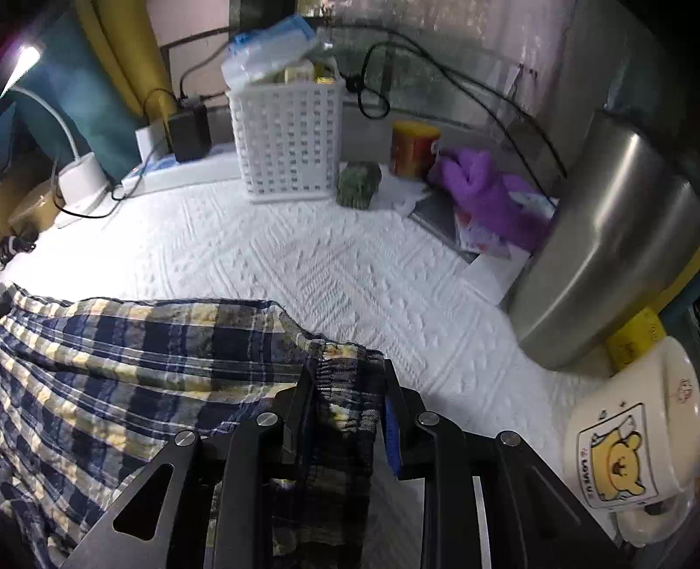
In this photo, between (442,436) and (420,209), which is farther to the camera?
(420,209)

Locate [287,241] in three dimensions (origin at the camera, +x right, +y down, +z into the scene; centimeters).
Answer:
(-4.3, -4.6, 19.9)

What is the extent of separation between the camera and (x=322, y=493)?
7.9cm

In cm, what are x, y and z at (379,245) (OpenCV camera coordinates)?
(2.6, -4.2, 19.9)

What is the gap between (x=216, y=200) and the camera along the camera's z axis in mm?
237

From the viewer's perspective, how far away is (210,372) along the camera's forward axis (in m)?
0.113

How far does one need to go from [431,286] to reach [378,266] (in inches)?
1.54

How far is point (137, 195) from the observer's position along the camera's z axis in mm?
252

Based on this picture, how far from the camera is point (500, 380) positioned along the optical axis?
0.134 m

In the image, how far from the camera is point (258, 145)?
0.191 meters

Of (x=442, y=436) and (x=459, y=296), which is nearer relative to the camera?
(x=442, y=436)

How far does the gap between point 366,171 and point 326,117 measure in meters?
0.059

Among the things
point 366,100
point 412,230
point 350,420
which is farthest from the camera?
point 366,100

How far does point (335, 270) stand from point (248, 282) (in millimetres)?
60

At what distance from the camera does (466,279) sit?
6.93 inches

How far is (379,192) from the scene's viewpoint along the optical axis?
9.76 inches

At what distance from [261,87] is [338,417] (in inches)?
8.75
